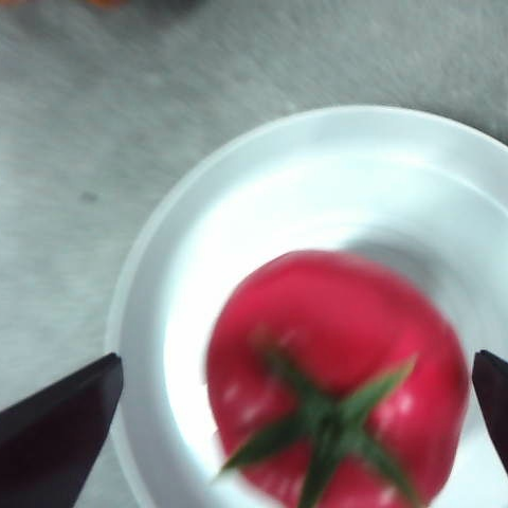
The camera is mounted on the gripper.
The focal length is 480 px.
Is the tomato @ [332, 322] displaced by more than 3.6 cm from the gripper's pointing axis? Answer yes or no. No.
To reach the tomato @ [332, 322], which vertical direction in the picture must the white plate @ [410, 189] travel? Down.
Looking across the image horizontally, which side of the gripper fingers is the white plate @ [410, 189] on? Right.
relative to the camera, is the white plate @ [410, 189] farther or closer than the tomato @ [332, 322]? Farther.
